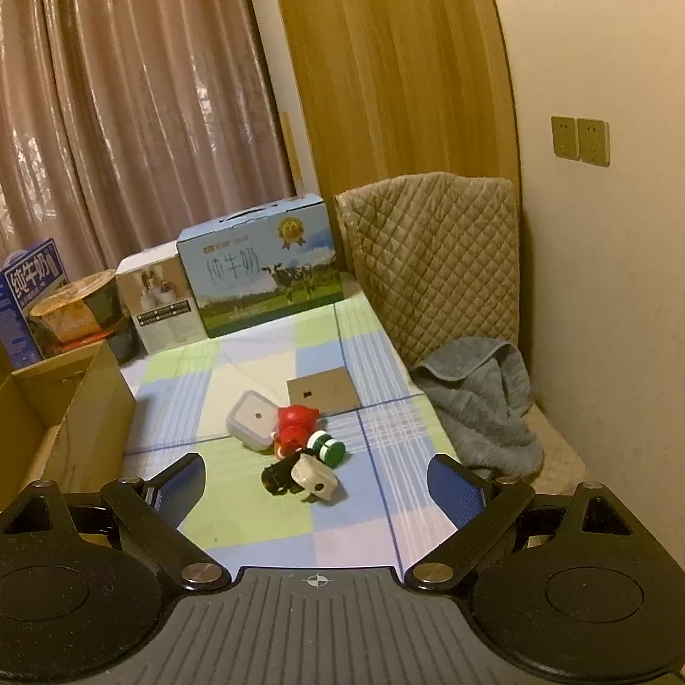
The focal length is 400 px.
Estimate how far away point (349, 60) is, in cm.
63.1
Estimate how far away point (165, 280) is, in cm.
67.3
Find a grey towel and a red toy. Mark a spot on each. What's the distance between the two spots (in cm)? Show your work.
Grey towel: pixel (477, 386), depth ≈ 81.6 cm
Red toy: pixel (295, 422), depth ≈ 46.1 cm
Gap in the image plane ≈ 37.5 cm
Depth gap = 81.6 - 46.1 = 35.5 cm
Distance = √(gap in the image plane² + depth gap²) = √(37.5² + 35.5²) = 51.6 cm
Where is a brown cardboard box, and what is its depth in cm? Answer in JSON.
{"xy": [79, 417], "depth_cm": 41.6}
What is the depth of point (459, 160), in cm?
77.2
